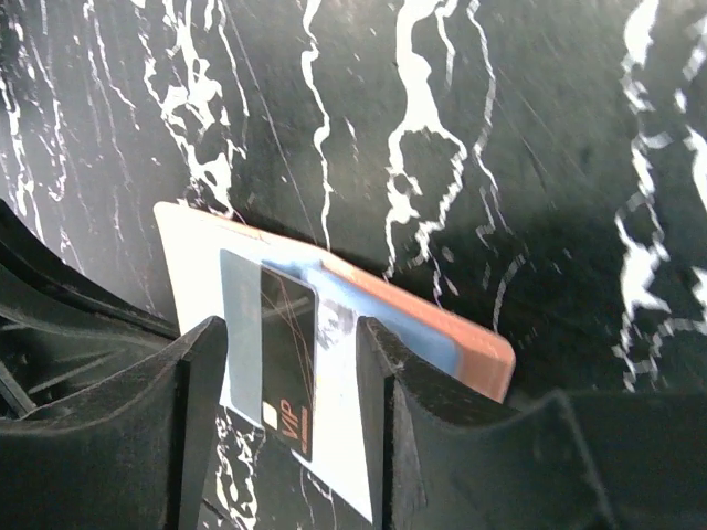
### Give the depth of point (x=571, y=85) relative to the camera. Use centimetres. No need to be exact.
about 11 centimetres

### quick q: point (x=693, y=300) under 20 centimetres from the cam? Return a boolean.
true

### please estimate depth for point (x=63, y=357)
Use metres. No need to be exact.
about 0.22 metres

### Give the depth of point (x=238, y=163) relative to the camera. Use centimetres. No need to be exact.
about 19 centimetres

